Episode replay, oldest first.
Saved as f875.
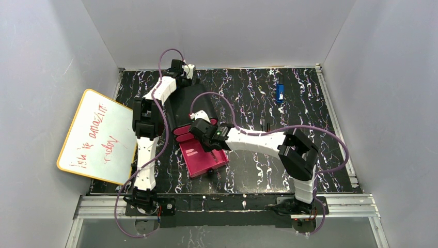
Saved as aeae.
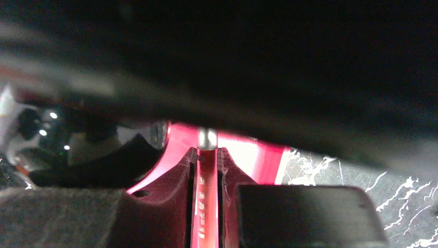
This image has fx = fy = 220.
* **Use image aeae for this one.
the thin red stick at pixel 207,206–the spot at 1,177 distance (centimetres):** 21.5
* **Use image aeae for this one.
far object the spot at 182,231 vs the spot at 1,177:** spot at 1,177
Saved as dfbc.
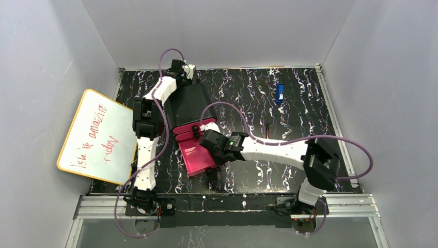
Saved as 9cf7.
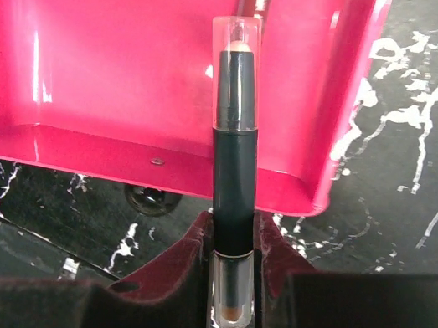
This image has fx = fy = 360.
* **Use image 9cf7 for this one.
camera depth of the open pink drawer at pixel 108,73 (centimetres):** 20.0
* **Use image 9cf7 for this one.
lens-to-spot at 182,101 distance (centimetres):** 20.0
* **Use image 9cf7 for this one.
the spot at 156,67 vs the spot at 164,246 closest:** spot at 156,67
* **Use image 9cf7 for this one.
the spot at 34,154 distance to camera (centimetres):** 18.9
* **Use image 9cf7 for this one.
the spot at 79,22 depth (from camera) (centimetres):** 19.4
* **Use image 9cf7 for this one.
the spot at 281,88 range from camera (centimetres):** 19.1
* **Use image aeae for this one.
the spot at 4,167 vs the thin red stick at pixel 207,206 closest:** thin red stick at pixel 207,206
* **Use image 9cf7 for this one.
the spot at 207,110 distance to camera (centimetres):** 20.0
